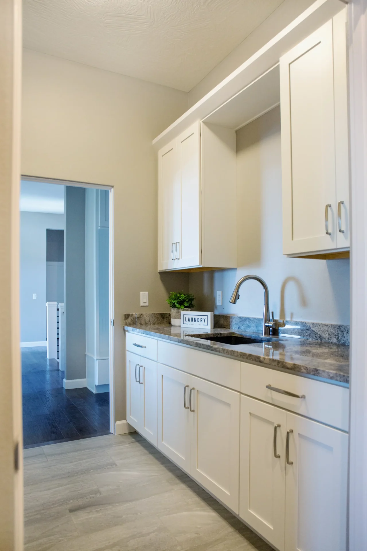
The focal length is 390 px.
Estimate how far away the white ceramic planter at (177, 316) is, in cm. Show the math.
Endpoints: (170, 308), (192, 308)
Physical size ≈ 17.5 cm
Size in pixels = 192 - 170 = 22 px
Depth = focal length * physical size / size in pixels = 390 * 17.5 / 22 = 310.2 cm
